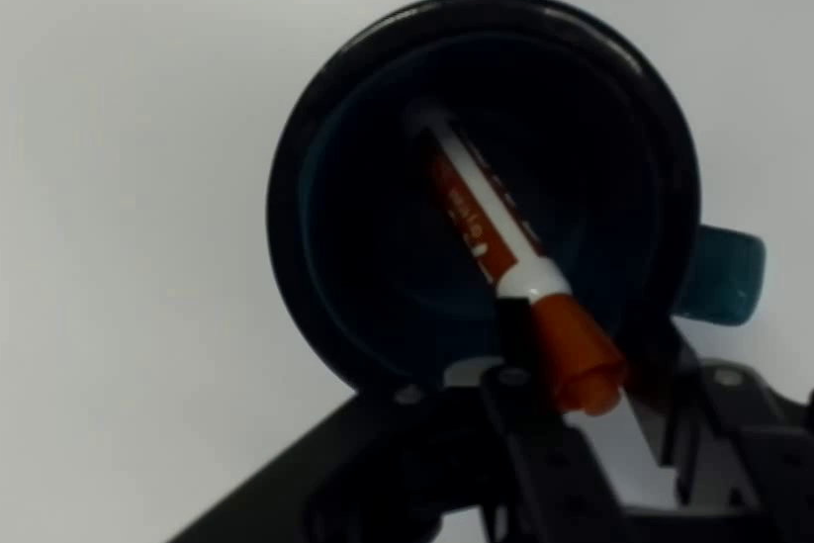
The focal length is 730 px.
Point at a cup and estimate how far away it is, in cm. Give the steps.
Position in the image: (284, 196)
Edges: (267, 229), (691, 133)
Span in pixels = √((691 − 267)² + (229 − 133)²) = 435 px
Real span ≈ 9.7 cm
Distance = focal length × real span / span in pixels = 730 × 9.7 / 435 = 16.3 cm
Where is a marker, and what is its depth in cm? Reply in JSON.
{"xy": [487, 201], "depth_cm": 18.9}
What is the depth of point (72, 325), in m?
0.270
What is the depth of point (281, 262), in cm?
16.7
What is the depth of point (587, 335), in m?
0.155
